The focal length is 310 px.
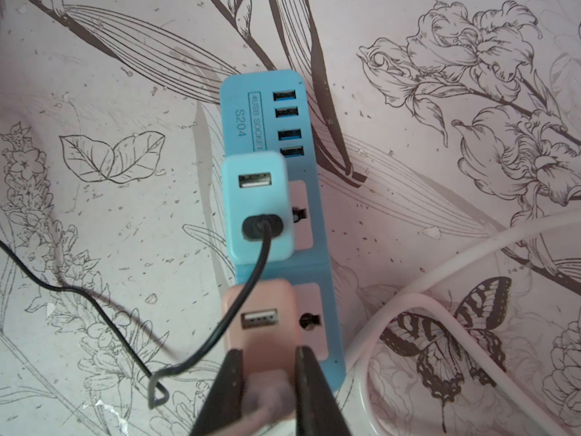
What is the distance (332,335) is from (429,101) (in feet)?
0.508

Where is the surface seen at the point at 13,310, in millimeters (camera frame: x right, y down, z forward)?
(-160, 49, 170)

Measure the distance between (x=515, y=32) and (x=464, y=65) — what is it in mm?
47

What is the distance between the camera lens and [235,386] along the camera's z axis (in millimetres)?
80

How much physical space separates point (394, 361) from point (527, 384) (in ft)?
0.253

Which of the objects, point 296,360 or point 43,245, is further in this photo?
point 43,245

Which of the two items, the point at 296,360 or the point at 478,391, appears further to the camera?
the point at 478,391

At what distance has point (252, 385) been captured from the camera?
8.7 centimetres

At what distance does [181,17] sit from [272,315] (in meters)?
0.198

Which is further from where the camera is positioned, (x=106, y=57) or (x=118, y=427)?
(x=106, y=57)

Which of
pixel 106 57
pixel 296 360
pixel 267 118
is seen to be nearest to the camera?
pixel 296 360

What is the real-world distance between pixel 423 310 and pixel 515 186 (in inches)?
3.85

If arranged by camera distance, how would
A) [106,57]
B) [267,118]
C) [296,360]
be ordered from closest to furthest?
[296,360] → [267,118] → [106,57]

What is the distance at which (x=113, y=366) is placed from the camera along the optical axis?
17.2 centimetres

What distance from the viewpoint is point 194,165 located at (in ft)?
0.620

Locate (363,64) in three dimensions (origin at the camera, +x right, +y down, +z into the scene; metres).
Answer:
(0.049, -0.099, 0.208)

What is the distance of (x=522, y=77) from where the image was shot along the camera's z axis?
0.715 feet

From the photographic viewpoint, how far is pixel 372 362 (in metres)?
0.187

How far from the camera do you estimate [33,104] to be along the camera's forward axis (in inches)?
7.21

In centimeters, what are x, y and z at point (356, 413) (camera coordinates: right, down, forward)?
(3.5, 10.0, 18.3)

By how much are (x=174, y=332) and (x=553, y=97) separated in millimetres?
285

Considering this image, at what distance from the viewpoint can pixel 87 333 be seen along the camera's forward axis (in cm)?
17.3

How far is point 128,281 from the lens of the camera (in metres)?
0.178
